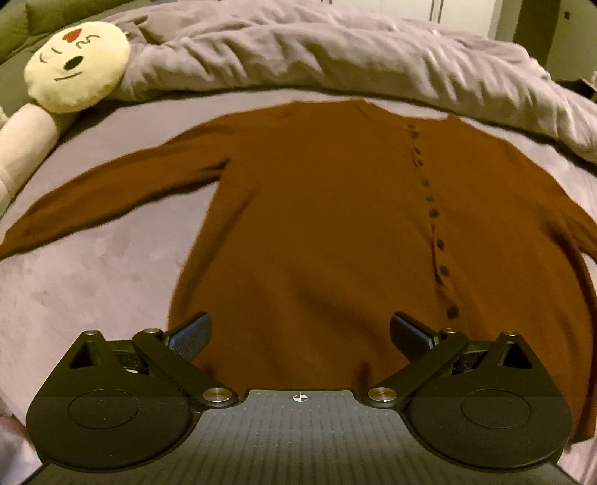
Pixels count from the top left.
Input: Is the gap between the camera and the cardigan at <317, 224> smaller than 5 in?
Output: Nope
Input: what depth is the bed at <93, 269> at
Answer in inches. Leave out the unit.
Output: 9.4
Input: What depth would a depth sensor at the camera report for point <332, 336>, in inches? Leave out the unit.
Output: 7.9
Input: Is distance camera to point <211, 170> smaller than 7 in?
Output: Nope
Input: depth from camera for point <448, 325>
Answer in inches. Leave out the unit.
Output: 7.8
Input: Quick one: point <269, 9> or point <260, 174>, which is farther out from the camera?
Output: point <269, 9>
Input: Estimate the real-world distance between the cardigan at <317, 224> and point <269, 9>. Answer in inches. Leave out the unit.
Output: 28.5
